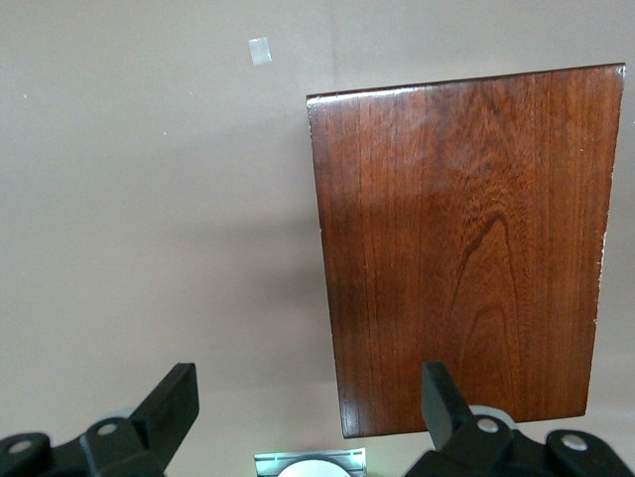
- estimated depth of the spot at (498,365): 381mm
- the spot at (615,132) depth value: 319mm
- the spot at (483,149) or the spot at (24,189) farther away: The spot at (24,189)
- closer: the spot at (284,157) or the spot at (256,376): The spot at (284,157)
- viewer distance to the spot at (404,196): 330mm
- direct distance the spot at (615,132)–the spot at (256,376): 554mm
